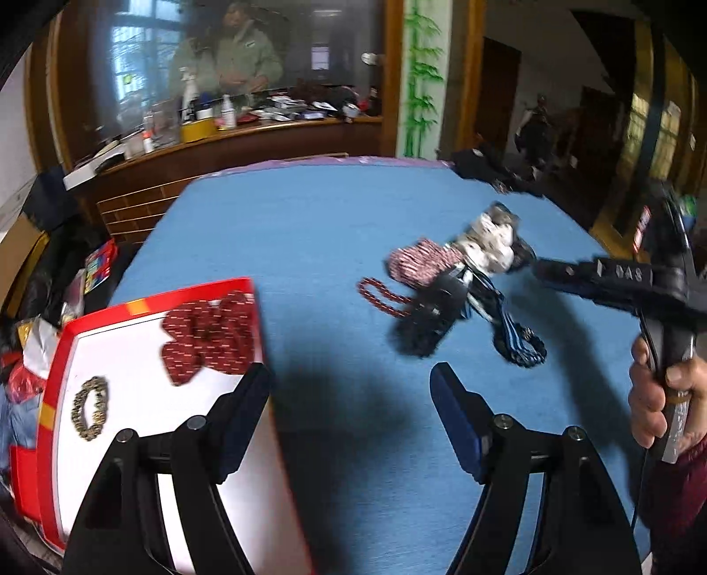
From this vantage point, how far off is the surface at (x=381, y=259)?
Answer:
Around 0.330 m.
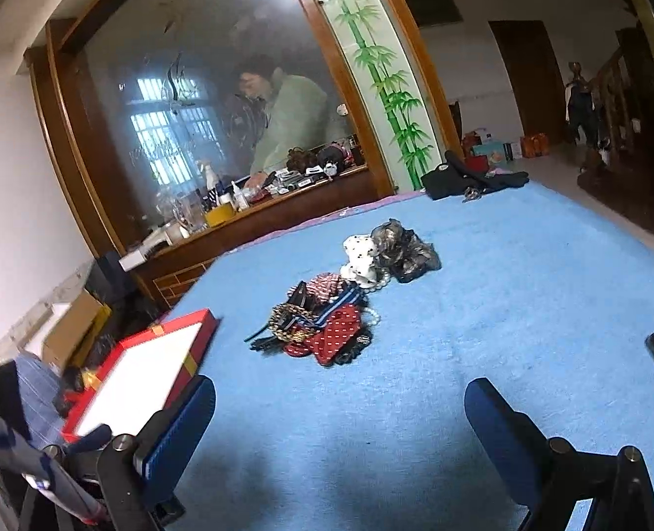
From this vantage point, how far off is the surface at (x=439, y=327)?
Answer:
Around 0.303 m.
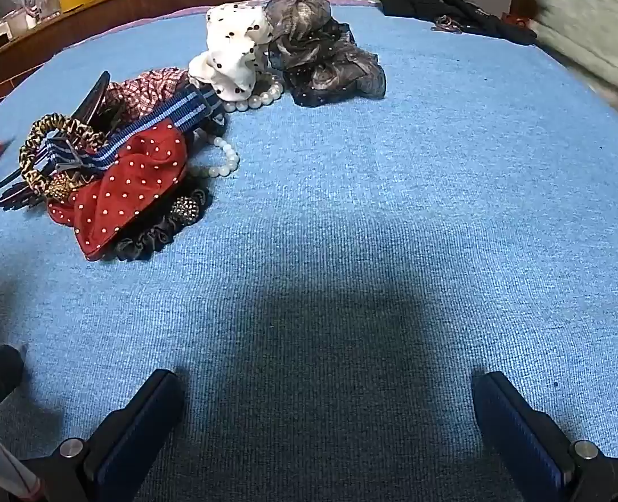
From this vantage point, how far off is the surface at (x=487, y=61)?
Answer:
Around 0.322 m.
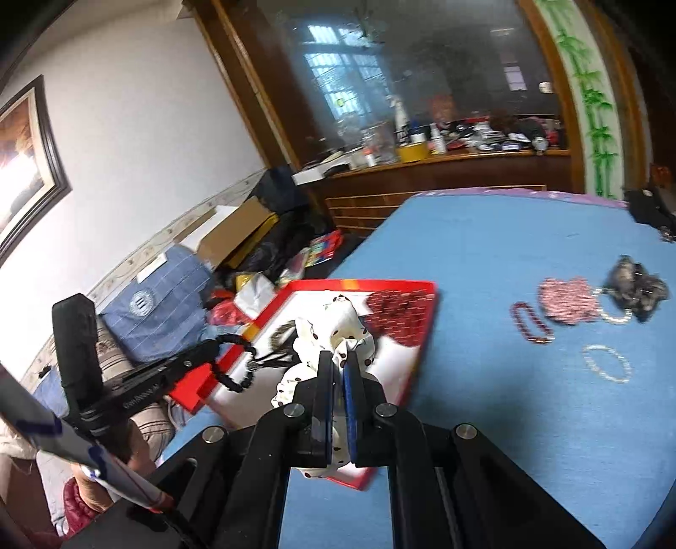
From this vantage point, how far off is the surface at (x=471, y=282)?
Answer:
Around 0.342 m.
